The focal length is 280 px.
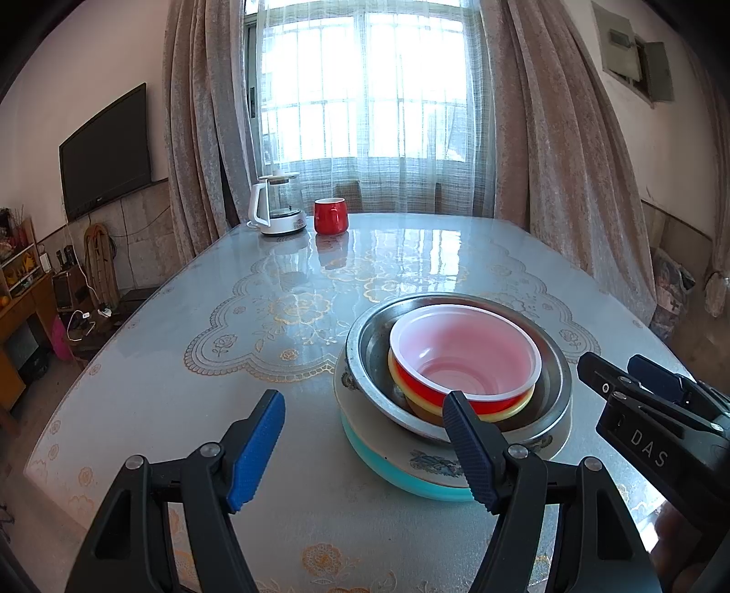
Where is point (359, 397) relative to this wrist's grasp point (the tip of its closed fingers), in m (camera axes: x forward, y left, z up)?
(0.050, 0.002, -0.017)

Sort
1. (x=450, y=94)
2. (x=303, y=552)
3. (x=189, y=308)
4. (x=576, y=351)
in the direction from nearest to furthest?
1. (x=303, y=552)
2. (x=576, y=351)
3. (x=189, y=308)
4. (x=450, y=94)

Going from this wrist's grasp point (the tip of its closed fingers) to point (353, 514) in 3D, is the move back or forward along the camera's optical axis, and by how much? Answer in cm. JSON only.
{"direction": "forward", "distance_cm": 3.1}

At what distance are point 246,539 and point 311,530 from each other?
0.049 meters

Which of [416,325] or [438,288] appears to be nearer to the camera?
[416,325]

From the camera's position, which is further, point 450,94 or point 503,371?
point 450,94

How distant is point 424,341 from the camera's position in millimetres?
232

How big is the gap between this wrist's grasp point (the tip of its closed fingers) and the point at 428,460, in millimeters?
60

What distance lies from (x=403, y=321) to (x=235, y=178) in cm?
108.8

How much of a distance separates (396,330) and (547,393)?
0.124 meters

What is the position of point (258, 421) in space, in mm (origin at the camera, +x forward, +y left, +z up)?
(88, 36, -36)

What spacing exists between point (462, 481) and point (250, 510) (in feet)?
0.493

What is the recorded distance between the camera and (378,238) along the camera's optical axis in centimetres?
66.5

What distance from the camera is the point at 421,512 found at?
16.0 cm

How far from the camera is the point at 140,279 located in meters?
1.312

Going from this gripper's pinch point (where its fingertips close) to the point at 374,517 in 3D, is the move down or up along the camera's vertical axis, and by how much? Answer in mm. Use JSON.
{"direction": "down", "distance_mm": 103}

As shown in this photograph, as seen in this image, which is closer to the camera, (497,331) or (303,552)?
(303,552)

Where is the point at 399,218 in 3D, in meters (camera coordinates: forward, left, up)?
(0.839, -0.117, 0.315)

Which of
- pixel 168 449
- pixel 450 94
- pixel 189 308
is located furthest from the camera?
pixel 450 94

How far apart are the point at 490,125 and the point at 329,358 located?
1157 mm

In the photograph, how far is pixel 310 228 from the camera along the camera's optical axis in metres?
0.755

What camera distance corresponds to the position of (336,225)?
2.209ft

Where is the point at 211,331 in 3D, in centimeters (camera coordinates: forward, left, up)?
(34.8, 20.9, -1.8)

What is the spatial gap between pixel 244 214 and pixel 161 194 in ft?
1.976

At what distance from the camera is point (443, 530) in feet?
0.478

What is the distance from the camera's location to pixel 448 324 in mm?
238

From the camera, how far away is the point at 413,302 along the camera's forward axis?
249mm
